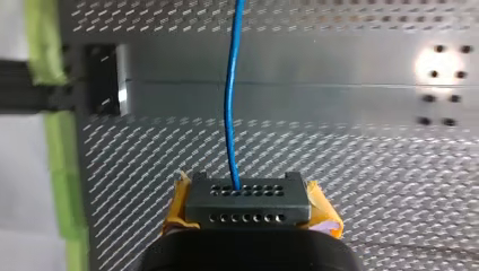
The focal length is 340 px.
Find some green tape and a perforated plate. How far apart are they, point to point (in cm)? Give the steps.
Green tape: pixel (45, 62), depth ≈ 49.7 cm
Perforated plate: pixel (394, 173), depth ≈ 46.8 cm
Gap across the image ≈ 52.0 cm
Depth gap = 49.7 - 46.8 = 2.9 cm
Straight-line distance = √(gap across the image² + depth gap²) = √(52.0² + 2.9²) = 52.1 cm
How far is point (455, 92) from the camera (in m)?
0.428
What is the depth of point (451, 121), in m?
0.438
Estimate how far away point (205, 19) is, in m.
0.450
